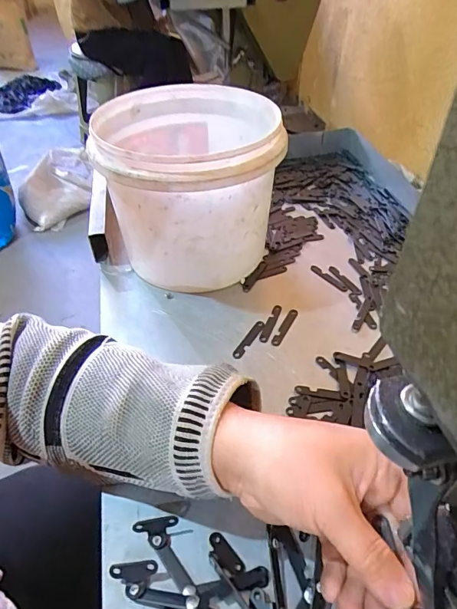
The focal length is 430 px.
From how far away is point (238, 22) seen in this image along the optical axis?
1.949m

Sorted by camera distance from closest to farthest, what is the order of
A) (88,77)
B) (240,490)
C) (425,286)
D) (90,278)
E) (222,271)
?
(425,286)
(240,490)
(222,271)
(90,278)
(88,77)

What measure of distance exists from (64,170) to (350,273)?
1882mm

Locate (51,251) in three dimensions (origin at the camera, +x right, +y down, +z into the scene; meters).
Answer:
(-0.763, -0.230, 1.851)

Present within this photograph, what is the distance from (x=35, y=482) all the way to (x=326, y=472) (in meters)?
0.422

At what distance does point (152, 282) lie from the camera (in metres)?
0.470

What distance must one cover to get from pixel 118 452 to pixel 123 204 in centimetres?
23.6

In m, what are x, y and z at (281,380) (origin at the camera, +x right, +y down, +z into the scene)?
(0.046, 0.066, 0.375)

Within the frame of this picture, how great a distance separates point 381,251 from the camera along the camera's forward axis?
0.506 m

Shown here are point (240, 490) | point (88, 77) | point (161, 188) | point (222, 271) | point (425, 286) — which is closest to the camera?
point (425, 286)

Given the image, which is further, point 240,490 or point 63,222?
point 63,222

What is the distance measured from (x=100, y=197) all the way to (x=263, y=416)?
1.291 feet

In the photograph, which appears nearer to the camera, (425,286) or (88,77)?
(425,286)

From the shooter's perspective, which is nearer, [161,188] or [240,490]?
[240,490]

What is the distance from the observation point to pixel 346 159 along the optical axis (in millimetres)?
678

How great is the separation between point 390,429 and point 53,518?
50.0cm

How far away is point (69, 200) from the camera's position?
1.975 metres

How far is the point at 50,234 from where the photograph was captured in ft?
6.198

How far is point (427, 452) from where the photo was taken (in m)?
0.110

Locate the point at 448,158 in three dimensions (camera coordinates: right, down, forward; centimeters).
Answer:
(3.5, -2.3, 6.9)

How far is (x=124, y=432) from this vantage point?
0.872ft

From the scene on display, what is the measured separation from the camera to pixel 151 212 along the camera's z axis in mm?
393

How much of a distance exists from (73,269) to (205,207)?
5.144 feet
